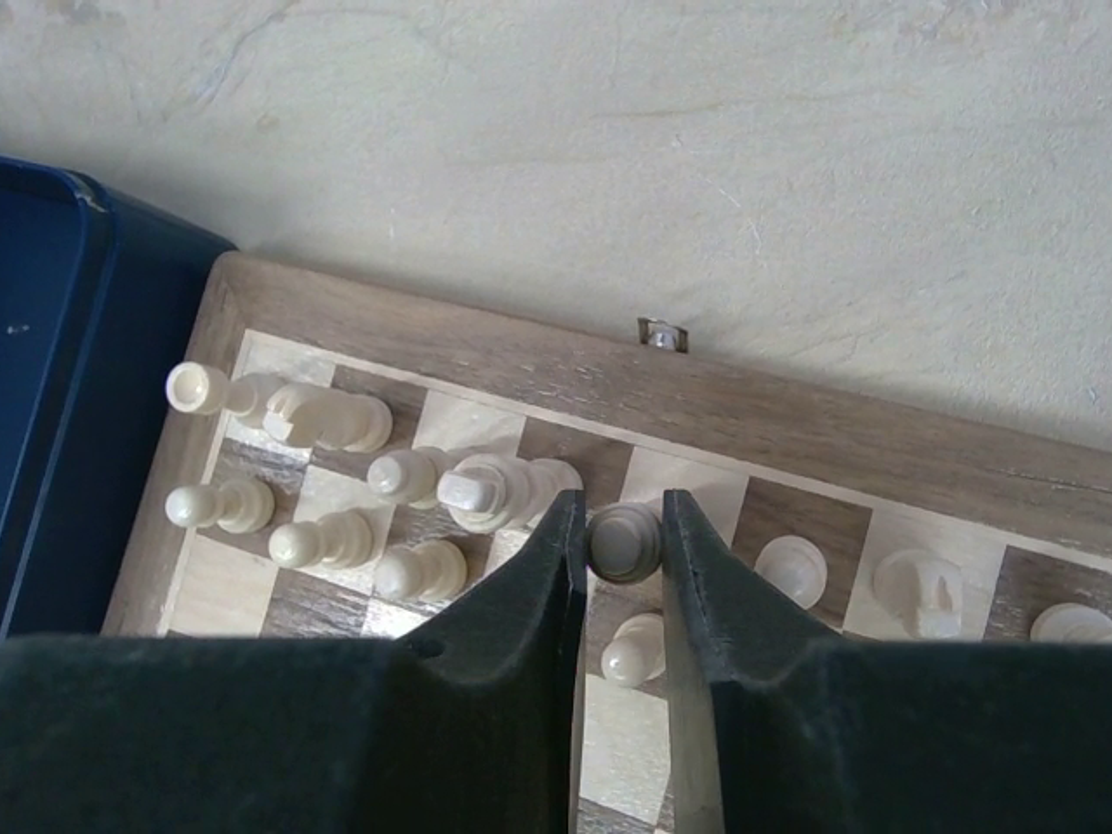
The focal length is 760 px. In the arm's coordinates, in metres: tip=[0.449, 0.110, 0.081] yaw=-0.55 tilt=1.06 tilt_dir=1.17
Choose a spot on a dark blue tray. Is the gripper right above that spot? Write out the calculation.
Dark blue tray: at (44, 277)
Going straight down, the gripper lands at: (690, 515)
Error right in the image ≈ -0.239 m
Error up in the image ≈ 0.088 m
Image right, in the arm's axes = (cos(yaw), sin(yaw)) = (cos(-0.55), sin(-0.55)) = (0.853, -0.523)
Image up, in the arm's axes = (-sin(yaw), cos(yaw)) = (0.523, 0.853)
Move = error right × image right + error up × image up = -0.239 × (0.853, -0.523) + 0.088 × (0.523, 0.853) = (-0.158, 0.200) m
Goal = tip + move = (0.449, 0.110) + (-0.158, 0.200) = (0.291, 0.310) m
Distance to move = √((-0.158)² + 0.200²) = 0.255 m
Lined up (within 0.02 m)? 0.255 ≥ 0.02, so no
